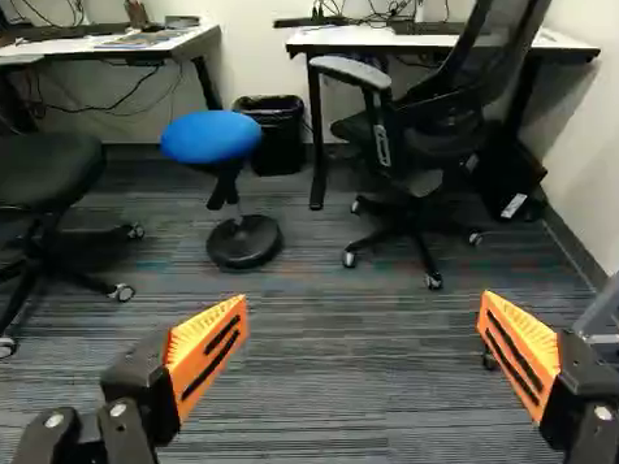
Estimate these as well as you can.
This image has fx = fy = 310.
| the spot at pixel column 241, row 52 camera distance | 1.744 m. |
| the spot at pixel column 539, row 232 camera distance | 1.350 m. |
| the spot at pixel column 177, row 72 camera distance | 1.836 m. |
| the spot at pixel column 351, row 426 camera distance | 0.855 m. |
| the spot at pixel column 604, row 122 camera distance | 1.014 m. |
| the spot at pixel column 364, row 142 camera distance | 1.039 m. |
